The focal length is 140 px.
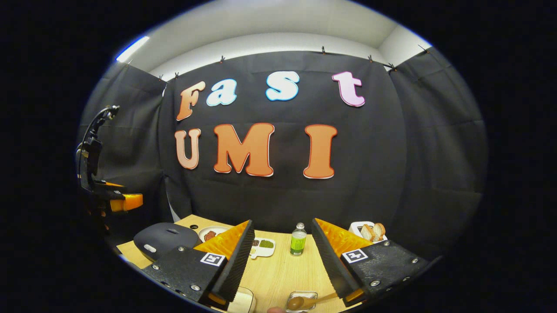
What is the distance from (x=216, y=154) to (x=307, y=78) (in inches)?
27.72

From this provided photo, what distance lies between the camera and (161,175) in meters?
0.687

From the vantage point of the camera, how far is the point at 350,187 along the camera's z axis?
645mm

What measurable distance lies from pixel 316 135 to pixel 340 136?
122 mm

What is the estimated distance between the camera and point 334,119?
25.04 inches

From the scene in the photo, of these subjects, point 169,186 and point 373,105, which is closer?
point 373,105

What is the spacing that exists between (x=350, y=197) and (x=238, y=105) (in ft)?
2.723

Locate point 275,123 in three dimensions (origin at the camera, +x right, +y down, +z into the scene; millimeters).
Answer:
(-22, -205, 676)

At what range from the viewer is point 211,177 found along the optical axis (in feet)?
2.460

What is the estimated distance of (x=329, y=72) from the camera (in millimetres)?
616

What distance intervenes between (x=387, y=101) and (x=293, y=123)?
0.615 meters

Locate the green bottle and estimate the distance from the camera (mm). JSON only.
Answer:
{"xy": [298, 239], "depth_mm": 440}

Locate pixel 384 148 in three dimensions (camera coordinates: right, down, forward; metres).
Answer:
(0.574, -0.072, 0.598)

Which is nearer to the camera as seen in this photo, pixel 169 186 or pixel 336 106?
pixel 336 106

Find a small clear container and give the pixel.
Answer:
(304, 294)

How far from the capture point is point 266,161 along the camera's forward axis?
0.698 m

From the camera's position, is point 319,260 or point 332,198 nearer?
point 319,260

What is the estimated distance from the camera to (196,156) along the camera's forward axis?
0.709 metres

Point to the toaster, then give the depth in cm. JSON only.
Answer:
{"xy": [356, 227], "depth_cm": 43.2}

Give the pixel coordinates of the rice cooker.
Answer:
[166,239]

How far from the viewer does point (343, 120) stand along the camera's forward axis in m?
0.630
